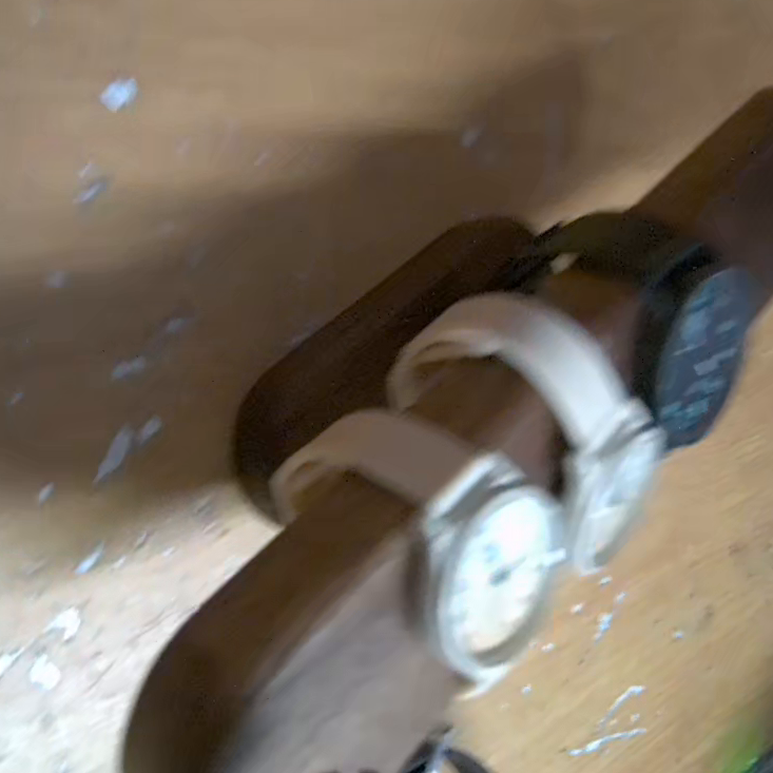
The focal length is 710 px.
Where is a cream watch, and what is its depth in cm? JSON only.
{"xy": [488, 518], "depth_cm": 12.1}
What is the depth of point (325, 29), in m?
0.204
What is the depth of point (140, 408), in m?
0.181
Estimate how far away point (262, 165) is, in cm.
19.6
